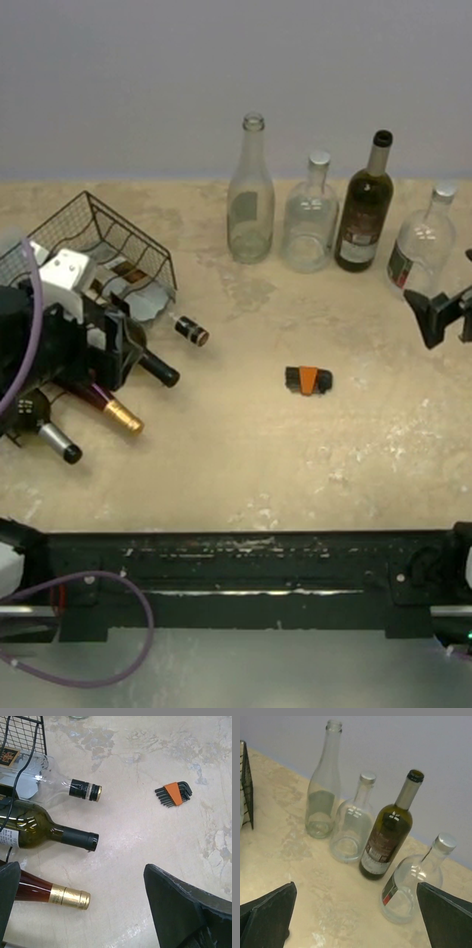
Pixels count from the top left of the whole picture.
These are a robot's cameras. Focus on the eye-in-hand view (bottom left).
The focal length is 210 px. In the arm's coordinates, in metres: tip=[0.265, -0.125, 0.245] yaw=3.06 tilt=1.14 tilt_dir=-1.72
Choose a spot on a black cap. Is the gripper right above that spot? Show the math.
Black cap: at (78, 789)
Going straight down, the gripper lands at: (69, 885)
Error right in the picture ~ 0.009 m
Error up in the picture ~ 0.151 m
Picture right, in the arm's axes = (cos(yaw), sin(yaw)) = (cos(3.06), sin(3.06)) = (-0.997, 0.082)
Picture up, in the arm's axes = (-sin(yaw), cos(yaw)) = (-0.082, -0.997)
Move = error right * picture right + error up * picture up = 0.009 * (-0.997, 0.082) + 0.151 * (-0.082, -0.997) = (-0.021, -0.150) m
New position = tip + move = (0.265, -0.125) + (-0.021, -0.150) = (0.244, -0.275) m
Distance to move = sqrt((-0.021)**2 + (-0.150)**2) = 0.151 m
Lined up (within 0.02 m)? 0.151 >= 0.02, so no
